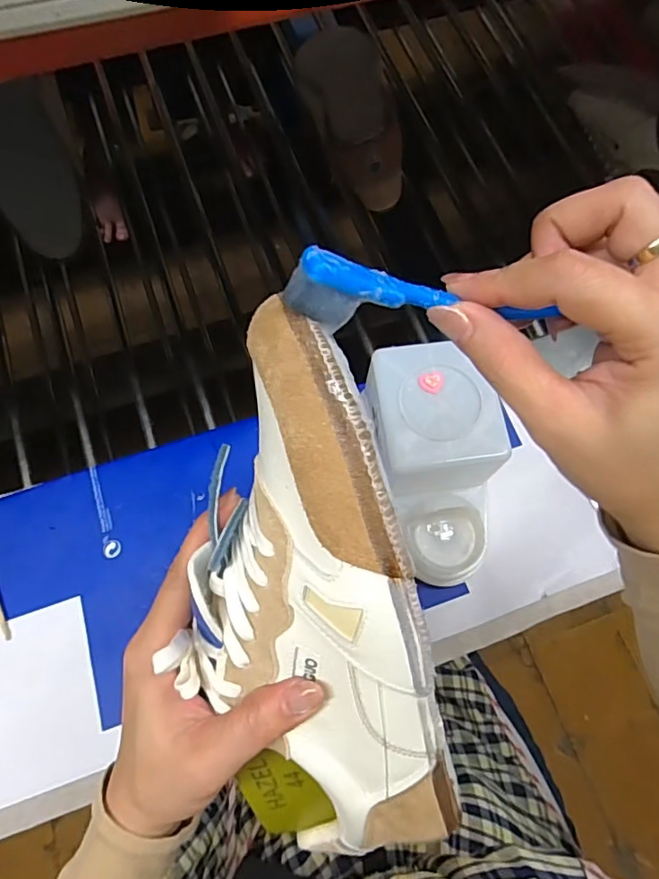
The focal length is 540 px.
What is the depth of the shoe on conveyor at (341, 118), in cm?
63.7
